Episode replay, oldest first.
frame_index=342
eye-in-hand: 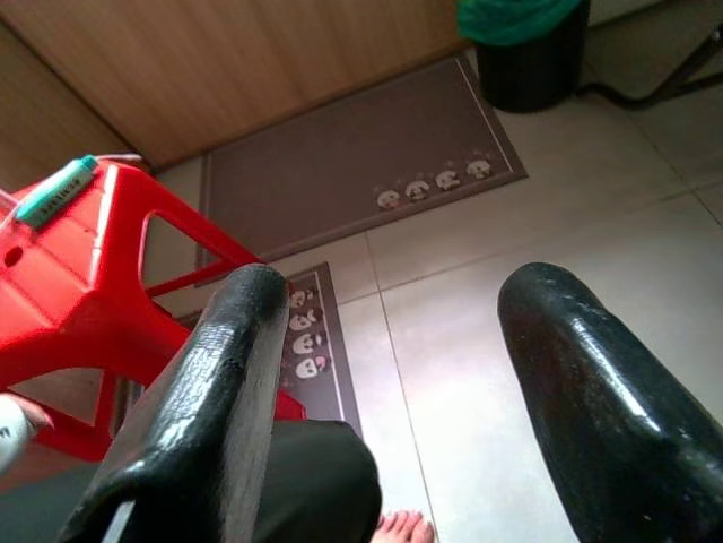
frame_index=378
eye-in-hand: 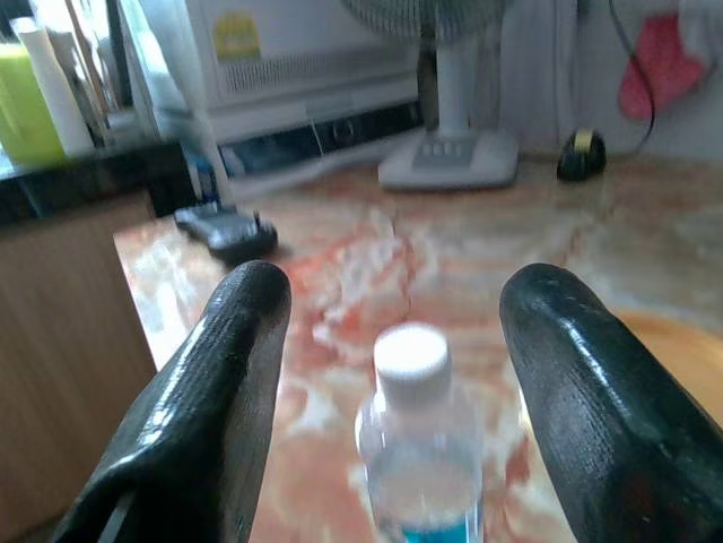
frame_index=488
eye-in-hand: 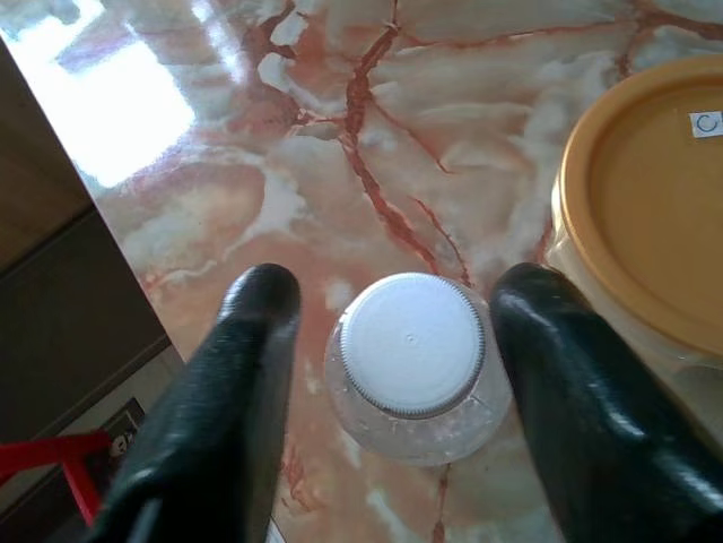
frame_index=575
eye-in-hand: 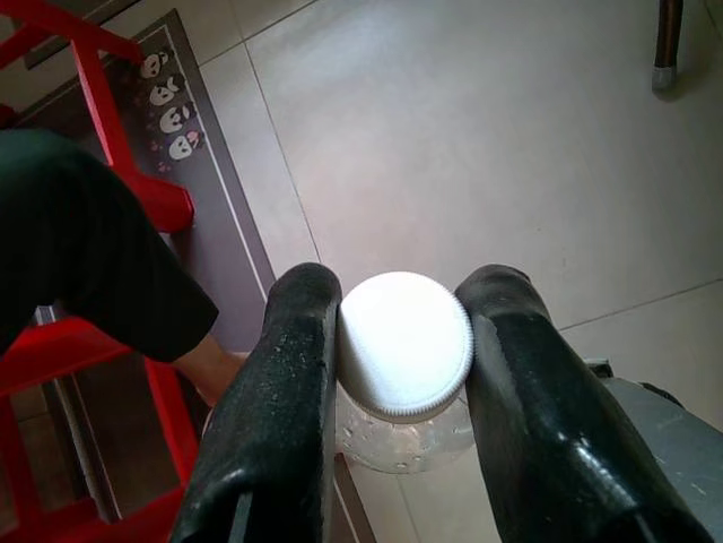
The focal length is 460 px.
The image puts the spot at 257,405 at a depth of 58 millimeters.
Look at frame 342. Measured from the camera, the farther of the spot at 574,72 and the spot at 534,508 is the spot at 574,72.
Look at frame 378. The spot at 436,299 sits 460 millimeters from the camera.
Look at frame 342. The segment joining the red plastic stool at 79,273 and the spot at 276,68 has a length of 819 millimeters.
